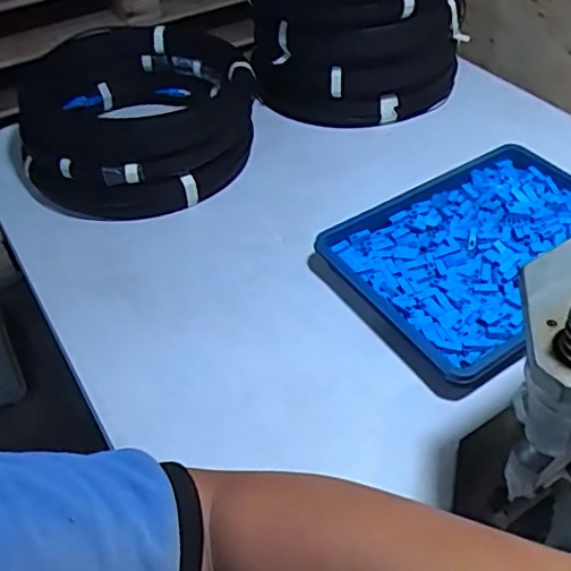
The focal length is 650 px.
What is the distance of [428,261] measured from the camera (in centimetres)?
70.7

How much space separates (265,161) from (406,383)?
1.235 feet

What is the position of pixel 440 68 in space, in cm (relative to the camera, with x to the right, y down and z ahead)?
(20.8, -29.2, 86.4)

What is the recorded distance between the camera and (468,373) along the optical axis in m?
0.58

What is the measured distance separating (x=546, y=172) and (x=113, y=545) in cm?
67.5

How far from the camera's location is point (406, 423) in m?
0.58

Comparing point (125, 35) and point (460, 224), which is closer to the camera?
point (460, 224)

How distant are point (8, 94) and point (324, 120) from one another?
0.77 meters

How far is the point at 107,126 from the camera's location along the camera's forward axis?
0.73 metres

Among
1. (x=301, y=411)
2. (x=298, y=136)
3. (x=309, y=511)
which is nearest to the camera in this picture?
(x=309, y=511)

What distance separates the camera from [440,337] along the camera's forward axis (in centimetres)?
62.4

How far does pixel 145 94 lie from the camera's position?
935mm

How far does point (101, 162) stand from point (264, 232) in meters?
0.20

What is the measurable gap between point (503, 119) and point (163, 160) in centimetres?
50.1

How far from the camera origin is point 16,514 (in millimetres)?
287

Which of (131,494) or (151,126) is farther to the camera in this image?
(151,126)

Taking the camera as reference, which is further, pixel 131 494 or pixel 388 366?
pixel 388 366

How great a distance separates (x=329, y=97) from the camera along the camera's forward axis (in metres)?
0.88

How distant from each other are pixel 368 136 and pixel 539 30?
38.4 centimetres

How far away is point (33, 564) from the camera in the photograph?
27.6 centimetres

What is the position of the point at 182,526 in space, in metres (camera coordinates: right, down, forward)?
(-0.052, 0.123, 0.333)

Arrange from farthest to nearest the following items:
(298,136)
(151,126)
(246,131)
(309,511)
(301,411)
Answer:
(298,136), (246,131), (151,126), (301,411), (309,511)

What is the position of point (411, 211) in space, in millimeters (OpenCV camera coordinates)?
(146, -86, 743)
